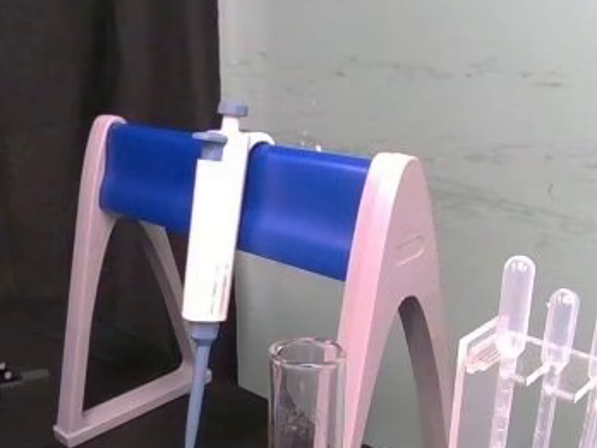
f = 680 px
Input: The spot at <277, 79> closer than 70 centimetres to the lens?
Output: no
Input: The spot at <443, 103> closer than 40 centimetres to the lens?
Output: no
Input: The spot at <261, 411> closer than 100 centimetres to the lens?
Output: yes
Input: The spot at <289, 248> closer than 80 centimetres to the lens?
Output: yes
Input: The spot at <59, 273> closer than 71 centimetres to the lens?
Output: no
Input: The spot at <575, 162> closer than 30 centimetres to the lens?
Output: no
